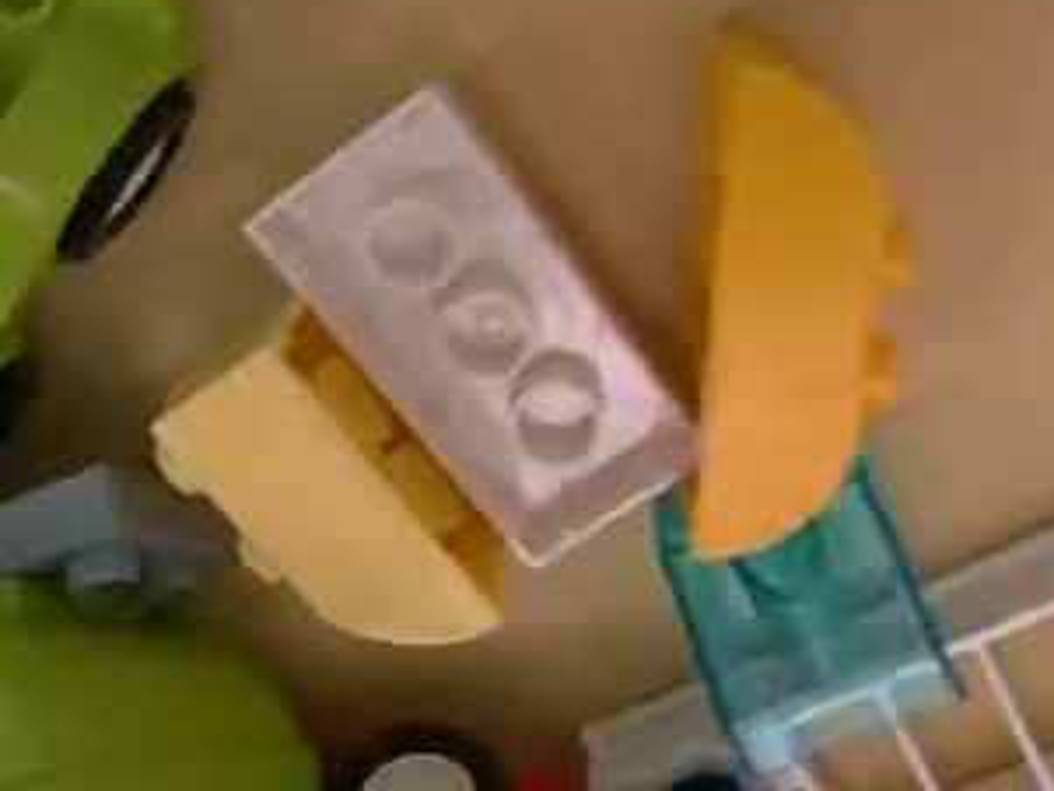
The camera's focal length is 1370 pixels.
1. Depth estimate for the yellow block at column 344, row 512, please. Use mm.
174 millimeters
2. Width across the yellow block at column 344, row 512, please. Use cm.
2.6 centimeters
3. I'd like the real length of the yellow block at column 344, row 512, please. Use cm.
4.6 centimeters
